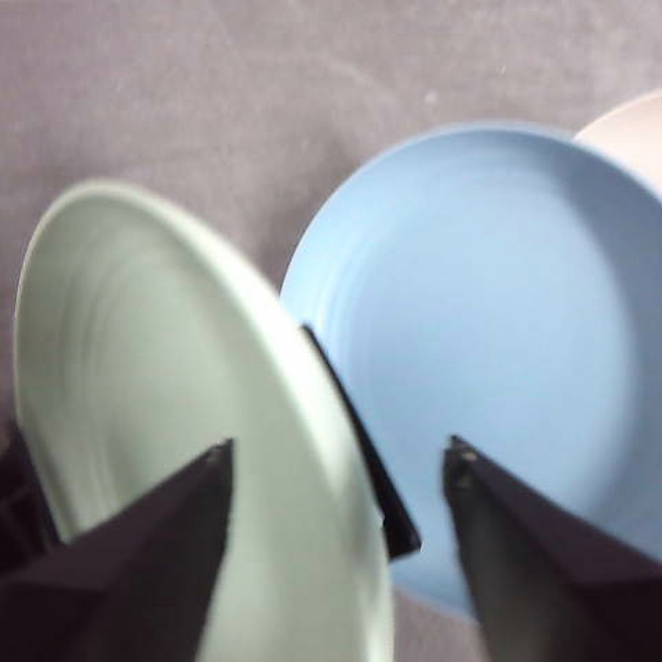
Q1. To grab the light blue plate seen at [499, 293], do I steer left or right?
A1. right

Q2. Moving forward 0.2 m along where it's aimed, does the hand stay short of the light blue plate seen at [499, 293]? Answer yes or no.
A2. no

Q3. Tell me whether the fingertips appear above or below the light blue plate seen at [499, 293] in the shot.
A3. below

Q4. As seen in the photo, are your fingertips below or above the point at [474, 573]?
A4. above

